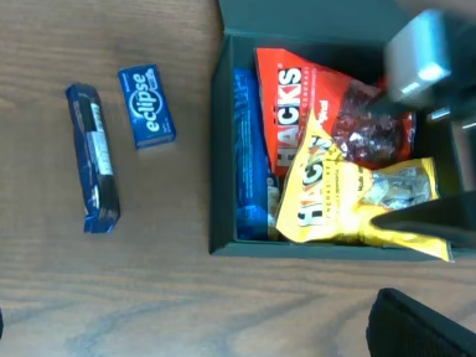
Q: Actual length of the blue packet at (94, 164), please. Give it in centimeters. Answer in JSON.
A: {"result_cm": 13.9}
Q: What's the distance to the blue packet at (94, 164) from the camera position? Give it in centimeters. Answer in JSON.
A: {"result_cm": 34.7}
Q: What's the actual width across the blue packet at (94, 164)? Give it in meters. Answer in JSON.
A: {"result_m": 0.028}
